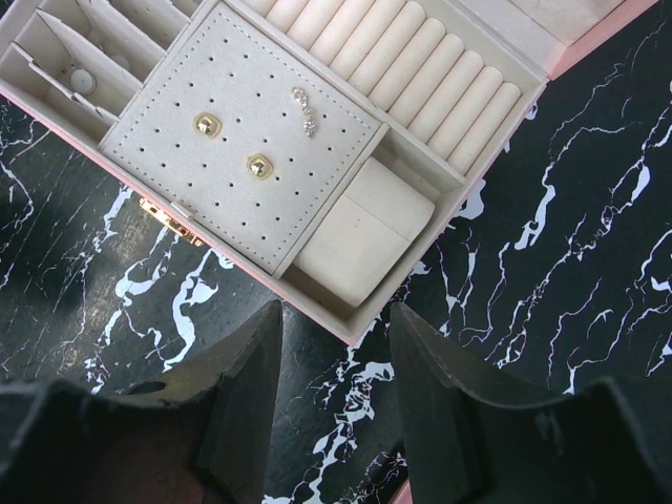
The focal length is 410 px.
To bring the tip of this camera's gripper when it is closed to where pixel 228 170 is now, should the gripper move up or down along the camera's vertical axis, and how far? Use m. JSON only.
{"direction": "up", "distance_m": 0.062}

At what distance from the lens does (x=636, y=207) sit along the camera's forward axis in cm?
30.0

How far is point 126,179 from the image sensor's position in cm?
20.1

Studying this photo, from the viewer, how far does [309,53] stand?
0.21m

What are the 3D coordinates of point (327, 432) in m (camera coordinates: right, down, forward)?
(-0.009, 0.127, 0.296)

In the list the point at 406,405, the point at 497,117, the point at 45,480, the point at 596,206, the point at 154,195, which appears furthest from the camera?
the point at 596,206

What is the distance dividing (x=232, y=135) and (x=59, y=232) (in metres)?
0.16

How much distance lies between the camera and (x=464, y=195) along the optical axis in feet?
0.68

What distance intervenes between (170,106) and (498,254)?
23.1 cm

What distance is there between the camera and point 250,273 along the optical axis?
0.683 ft

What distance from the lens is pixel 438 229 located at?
20.6cm

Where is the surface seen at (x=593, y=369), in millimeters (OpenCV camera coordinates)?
(190, 85, 305)

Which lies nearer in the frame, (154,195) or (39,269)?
(154,195)

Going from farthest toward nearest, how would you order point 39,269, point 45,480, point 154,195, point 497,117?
point 39,269 > point 497,117 > point 154,195 > point 45,480

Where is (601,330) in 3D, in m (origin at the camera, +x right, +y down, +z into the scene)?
(0.195, 0.055, 0.304)

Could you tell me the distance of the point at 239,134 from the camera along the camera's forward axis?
20.6cm

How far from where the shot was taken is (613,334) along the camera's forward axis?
305 millimetres

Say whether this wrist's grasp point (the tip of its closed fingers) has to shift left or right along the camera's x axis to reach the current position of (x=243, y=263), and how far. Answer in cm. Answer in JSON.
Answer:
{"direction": "left", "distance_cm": 4.7}

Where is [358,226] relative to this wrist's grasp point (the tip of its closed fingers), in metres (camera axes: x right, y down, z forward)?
(0.011, -0.035, 0.058)

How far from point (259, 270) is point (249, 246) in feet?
0.04

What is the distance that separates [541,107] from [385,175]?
0.16 metres

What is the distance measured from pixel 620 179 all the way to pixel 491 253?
0.11 meters

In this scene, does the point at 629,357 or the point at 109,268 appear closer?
the point at 109,268

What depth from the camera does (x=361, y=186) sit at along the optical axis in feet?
0.68

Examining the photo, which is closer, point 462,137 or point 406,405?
point 406,405

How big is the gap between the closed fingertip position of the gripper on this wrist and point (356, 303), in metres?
0.07
